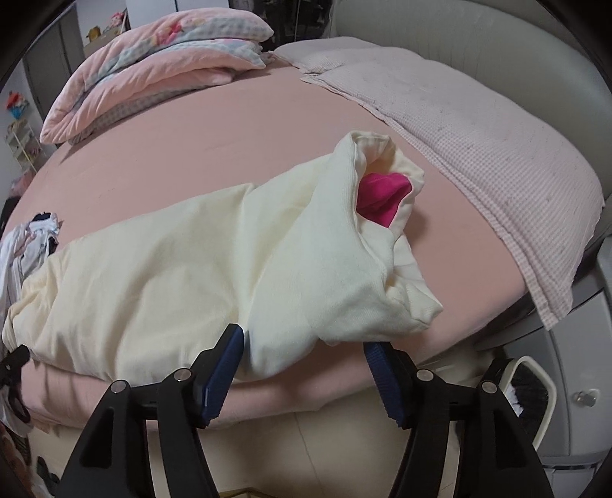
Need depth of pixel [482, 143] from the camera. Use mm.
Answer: 213 mm.
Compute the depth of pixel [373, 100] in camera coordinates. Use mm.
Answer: 337 mm.
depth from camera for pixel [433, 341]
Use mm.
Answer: 153 mm.
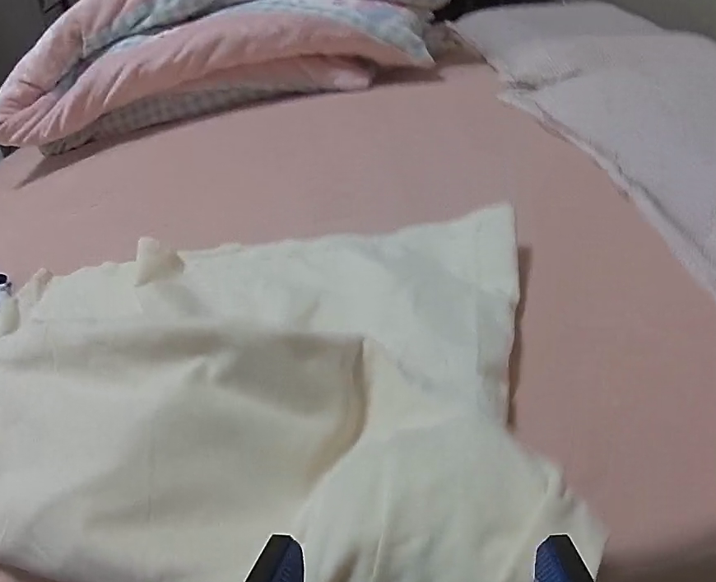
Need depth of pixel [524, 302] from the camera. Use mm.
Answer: 360 mm.
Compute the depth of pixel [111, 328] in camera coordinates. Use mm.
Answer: 257 mm.
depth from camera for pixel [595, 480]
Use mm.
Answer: 236 mm.
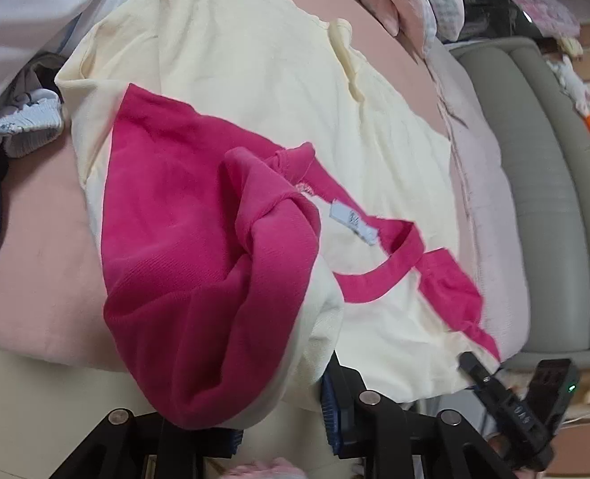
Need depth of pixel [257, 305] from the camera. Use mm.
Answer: 61 mm.
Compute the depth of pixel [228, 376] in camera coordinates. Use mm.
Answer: 56 mm.
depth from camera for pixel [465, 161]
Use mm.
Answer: 588 mm.
